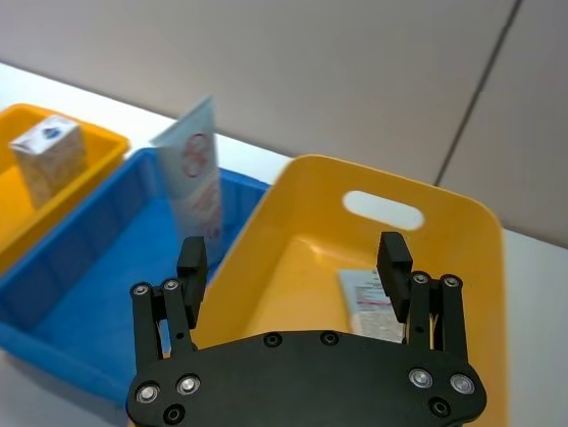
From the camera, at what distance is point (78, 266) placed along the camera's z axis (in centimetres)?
39.8

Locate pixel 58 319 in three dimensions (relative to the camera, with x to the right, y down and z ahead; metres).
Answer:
(-0.214, 0.100, 0.376)

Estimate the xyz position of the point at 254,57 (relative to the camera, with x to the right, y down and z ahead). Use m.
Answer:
(-0.037, -0.195, 0.496)

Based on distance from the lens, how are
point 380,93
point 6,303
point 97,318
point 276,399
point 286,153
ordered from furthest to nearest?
1. point 286,153
2. point 380,93
3. point 97,318
4. point 6,303
5. point 276,399

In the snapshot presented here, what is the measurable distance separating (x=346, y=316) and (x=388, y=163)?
0.707 ft

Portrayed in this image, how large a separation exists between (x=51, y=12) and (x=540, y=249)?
0.745 meters

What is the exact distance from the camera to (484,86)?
407 millimetres

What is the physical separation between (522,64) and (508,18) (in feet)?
0.153

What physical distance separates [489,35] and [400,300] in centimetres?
33.6

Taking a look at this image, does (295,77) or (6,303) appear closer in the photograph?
(6,303)

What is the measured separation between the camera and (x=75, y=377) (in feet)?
0.903

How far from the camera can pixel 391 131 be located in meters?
0.489

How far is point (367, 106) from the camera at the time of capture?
18.87 inches

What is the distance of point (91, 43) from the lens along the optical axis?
1.941 feet

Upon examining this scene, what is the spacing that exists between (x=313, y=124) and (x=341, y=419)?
46.2 cm

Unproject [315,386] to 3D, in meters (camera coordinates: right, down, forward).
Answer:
(0.008, 0.045, 0.106)

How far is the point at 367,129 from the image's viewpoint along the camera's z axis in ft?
1.640

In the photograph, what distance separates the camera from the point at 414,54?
41.5 cm

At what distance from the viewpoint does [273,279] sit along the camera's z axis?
427 mm

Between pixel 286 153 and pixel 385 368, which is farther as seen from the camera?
pixel 286 153

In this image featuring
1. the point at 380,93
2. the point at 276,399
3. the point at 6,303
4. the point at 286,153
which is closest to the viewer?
the point at 276,399

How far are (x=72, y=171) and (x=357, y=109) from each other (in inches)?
13.37

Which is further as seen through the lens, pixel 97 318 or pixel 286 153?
pixel 286 153
